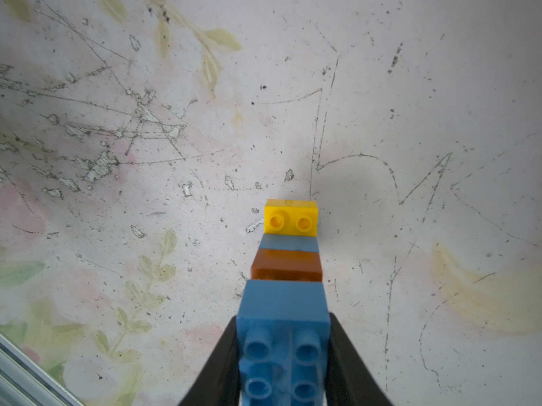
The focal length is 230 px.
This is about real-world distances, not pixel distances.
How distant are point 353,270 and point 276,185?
0.096 meters

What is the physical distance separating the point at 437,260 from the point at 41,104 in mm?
355

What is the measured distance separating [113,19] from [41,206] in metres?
0.169

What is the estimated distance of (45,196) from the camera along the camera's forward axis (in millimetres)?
217

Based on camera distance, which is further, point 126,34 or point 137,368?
point 137,368

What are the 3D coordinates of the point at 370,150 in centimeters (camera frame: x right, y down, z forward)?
(7.8, -3.8, 17.4)

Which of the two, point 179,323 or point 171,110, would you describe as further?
point 179,323

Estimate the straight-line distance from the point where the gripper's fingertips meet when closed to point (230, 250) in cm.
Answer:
11.8

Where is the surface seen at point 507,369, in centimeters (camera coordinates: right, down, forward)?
(21.5, 14.1, 20.0)

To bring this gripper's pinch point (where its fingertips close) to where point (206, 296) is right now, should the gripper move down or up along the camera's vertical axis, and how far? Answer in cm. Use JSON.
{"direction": "down", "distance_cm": 3.4}

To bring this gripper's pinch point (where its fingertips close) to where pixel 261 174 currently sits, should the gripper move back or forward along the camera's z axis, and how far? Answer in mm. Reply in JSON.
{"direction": "forward", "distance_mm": 93}

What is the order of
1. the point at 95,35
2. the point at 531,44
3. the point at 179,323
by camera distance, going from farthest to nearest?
the point at 179,323, the point at 95,35, the point at 531,44

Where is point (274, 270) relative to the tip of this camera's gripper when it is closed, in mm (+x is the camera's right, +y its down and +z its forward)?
(-3, -21, 6)

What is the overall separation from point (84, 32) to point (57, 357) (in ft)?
0.996

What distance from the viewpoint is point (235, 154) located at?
0.615 ft

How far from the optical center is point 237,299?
217 millimetres

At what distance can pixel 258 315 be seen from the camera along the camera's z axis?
0.078 metres

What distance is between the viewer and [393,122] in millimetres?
168

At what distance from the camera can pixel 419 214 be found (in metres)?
0.180

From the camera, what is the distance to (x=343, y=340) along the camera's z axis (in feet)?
0.255

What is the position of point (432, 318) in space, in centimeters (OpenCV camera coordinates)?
(14.4, 9.6, 19.8)

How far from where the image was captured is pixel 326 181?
183mm

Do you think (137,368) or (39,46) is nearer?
(39,46)

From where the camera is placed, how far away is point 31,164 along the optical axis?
21.2 cm

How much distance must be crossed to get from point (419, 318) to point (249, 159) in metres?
0.199

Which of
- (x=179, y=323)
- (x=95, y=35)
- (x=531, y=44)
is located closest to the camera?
(x=531, y=44)
